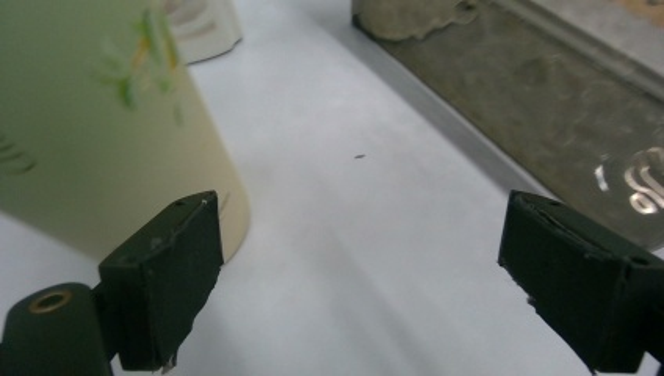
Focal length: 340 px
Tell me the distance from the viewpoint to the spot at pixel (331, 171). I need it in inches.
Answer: Around 8.4 in.
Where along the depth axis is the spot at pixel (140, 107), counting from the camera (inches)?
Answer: Around 3.8 in.
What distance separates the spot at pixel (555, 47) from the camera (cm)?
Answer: That's 15.0 cm.
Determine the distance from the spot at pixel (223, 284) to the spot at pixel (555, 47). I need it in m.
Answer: Approximately 0.195 m.
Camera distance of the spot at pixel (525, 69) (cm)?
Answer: It's 16.9 cm away.
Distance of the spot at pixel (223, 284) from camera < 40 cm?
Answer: yes
